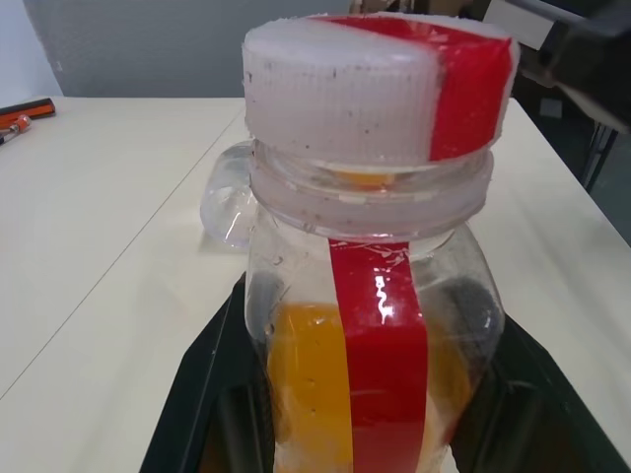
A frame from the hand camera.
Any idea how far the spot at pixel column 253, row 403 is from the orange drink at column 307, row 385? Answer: The actual distance between the spot at pixel column 253, row 403 and the orange drink at column 307, row 385 is close to 0.009 m.
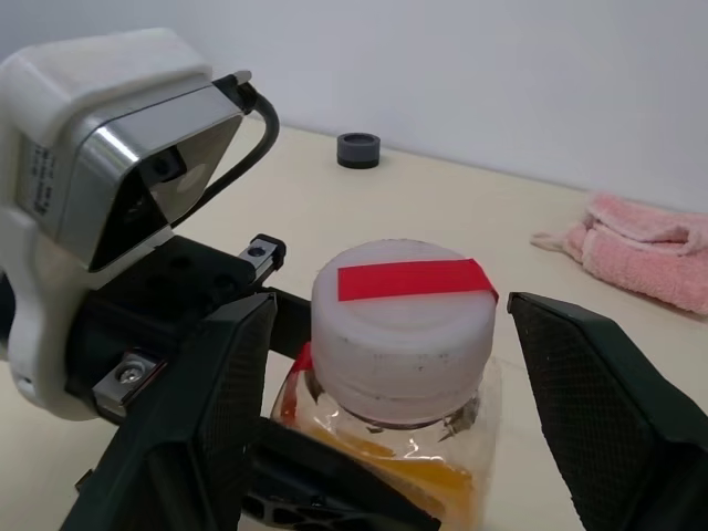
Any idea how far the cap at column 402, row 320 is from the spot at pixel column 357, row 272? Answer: The actual distance between the cap at column 402, row 320 and the spot at pixel column 357, row 272 is close to 0.020 m.
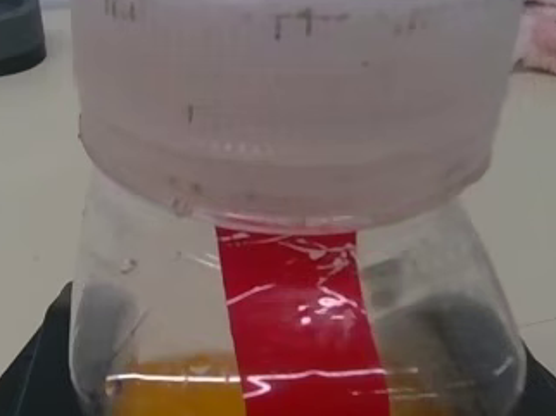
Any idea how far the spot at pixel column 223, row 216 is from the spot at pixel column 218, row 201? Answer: The actual distance between the spot at pixel column 223, row 216 and the spot at pixel column 218, row 201 is close to 0.002 m.
